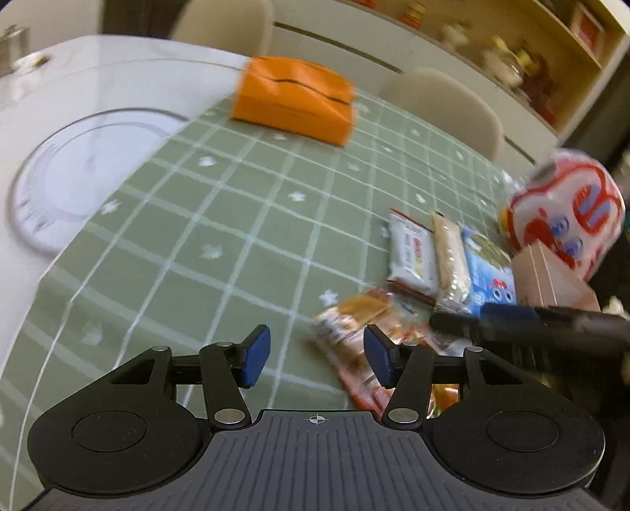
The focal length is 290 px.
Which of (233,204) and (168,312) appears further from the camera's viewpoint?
(233,204)

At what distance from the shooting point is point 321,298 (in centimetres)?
23.1

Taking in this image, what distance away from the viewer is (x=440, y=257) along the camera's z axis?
0.894 feet

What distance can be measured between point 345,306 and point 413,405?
15.4 centimetres

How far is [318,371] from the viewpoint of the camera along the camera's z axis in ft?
0.640

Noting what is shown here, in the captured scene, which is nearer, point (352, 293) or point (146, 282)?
point (146, 282)

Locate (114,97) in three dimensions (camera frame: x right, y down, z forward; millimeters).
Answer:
(-294, -238, 306)

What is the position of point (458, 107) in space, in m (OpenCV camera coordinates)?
(0.408, -0.439, 0.694)

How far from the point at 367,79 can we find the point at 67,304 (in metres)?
1.263

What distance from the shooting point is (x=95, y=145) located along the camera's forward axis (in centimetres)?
24.4

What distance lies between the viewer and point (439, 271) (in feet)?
0.876

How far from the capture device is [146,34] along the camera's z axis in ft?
3.194

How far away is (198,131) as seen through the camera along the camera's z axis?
30.3cm

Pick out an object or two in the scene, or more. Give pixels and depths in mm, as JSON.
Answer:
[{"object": "green checked tablecloth", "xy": [221, 220], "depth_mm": 242}]

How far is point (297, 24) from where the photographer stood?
0.926m

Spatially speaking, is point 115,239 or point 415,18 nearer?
point 115,239

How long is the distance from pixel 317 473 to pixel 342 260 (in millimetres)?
223

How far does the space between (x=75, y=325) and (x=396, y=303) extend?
259 mm
